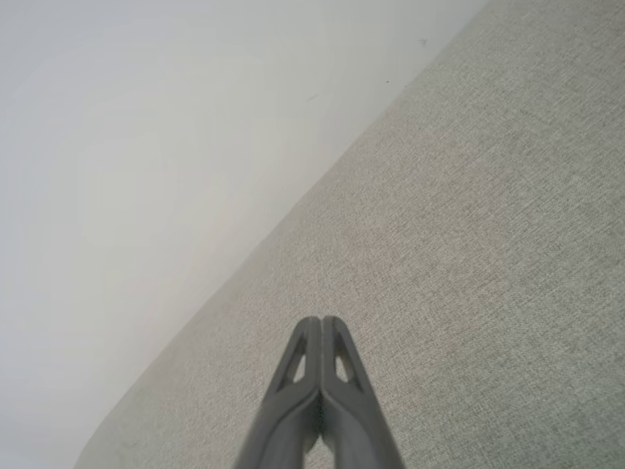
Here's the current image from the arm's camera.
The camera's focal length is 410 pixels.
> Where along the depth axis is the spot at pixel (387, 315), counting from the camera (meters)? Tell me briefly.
Roughly 0.217 m from the viewpoint.
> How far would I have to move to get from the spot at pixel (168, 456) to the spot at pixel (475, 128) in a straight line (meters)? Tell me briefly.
Estimated: 0.335 m.
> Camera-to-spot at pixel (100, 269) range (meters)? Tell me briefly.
Estimated at 0.691 m.
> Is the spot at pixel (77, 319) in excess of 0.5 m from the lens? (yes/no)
yes
